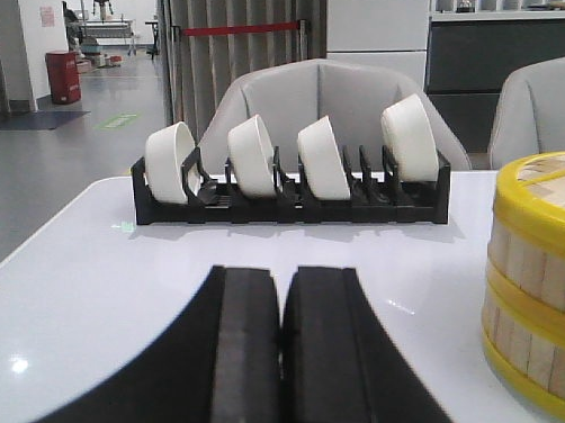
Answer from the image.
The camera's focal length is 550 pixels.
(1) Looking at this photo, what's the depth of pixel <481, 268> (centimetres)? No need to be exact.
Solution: approximately 59 cm
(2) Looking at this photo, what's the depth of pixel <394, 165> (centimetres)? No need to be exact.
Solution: approximately 72 cm
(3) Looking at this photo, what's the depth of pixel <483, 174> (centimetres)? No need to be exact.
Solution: approximately 90 cm
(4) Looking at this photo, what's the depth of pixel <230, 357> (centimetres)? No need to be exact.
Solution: approximately 9 cm
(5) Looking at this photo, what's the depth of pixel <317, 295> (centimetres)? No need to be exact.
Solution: approximately 10 cm
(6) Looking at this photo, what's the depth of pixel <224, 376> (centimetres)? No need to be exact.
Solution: approximately 8 cm
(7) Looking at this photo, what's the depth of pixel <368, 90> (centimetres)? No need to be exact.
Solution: approximately 112 cm
